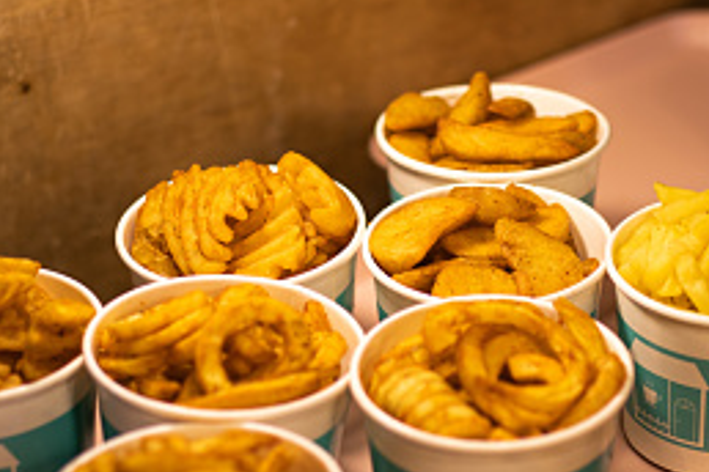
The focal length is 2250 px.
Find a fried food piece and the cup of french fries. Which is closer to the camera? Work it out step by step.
Fried food piece: pixel (416, 231), depth ≈ 85.6 cm
Cup of french fries: pixel (490, 443), depth ≈ 73.9 cm
Compare the depths: 73.9 < 85.6
Answer: cup of french fries
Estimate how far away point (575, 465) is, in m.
0.75
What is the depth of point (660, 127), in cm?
111.4
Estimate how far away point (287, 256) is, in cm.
84.6
